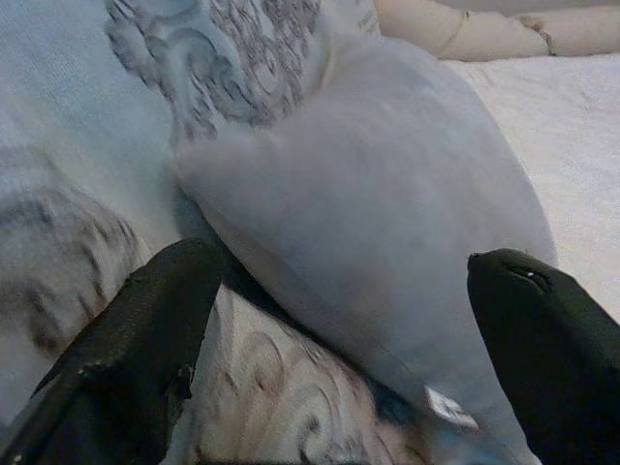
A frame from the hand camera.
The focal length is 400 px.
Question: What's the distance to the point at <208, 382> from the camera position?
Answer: 0.110 m

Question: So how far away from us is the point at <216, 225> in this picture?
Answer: 0.186 m

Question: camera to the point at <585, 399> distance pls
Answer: 0.063 m

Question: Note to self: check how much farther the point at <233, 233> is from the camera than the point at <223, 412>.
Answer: 0.071 m

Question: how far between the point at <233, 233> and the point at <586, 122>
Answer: 0.834 m

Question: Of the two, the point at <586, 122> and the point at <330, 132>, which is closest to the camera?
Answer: the point at <330, 132>

